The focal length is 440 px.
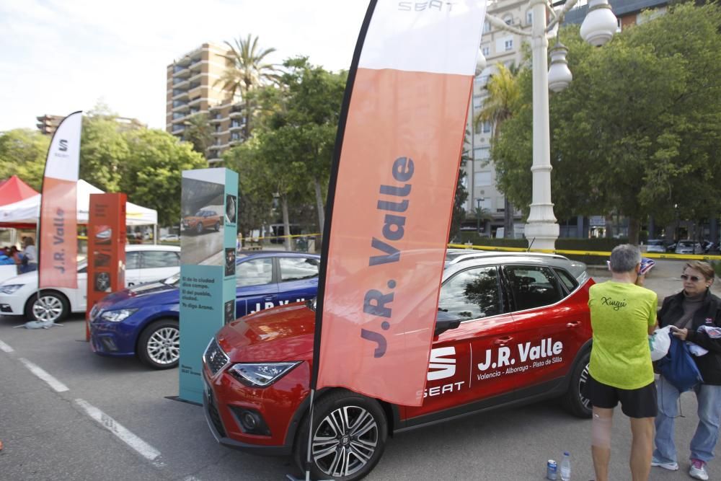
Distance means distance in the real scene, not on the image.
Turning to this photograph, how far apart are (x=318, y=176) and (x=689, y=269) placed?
18528mm

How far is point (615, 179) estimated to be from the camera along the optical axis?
1656cm

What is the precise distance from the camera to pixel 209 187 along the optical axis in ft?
14.5

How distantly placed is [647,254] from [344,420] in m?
9.49

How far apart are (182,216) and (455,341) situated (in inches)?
119

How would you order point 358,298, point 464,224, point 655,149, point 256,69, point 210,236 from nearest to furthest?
point 358,298 → point 210,236 → point 655,149 → point 256,69 → point 464,224

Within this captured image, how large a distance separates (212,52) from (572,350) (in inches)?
3455

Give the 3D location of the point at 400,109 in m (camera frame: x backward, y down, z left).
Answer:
(-2.47, -0.74, -0.23)

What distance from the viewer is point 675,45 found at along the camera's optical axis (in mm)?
15352

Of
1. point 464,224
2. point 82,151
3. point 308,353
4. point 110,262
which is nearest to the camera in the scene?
point 308,353

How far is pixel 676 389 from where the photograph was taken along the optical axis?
3203 mm

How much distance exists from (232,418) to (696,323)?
3276 millimetres

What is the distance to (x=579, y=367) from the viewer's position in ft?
13.3

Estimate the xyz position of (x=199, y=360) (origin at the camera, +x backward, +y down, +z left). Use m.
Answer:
(-4.42, 1.21, 1.62)

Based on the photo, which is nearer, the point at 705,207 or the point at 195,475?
the point at 195,475

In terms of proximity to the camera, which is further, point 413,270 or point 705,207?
point 705,207

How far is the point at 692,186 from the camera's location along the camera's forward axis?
15.6 m

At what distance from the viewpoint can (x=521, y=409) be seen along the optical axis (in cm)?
440

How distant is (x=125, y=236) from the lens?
23.7ft

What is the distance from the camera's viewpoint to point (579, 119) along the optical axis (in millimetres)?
15969

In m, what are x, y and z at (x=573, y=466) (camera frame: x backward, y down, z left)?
(-3.33, 1.71, -1.62)

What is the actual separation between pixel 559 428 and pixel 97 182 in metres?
27.0
